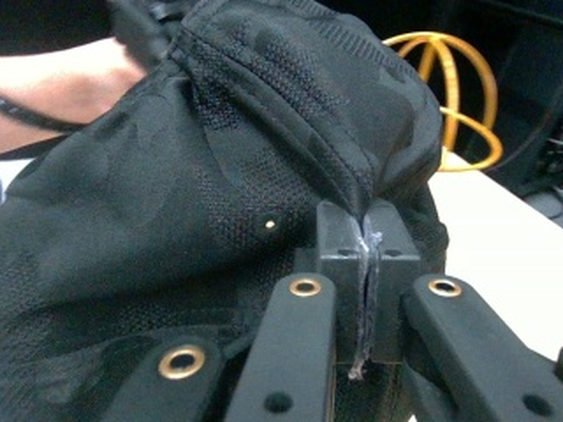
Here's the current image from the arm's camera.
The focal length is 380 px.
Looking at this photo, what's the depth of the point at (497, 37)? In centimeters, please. roughly 145cm
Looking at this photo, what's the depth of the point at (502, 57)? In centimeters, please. roughly 150cm
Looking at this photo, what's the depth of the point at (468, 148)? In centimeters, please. roughly 177cm
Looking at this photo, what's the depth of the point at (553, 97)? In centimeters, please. roughly 139cm
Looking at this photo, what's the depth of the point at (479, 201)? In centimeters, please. roughly 59cm
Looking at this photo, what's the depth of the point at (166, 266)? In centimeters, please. roughly 11cm
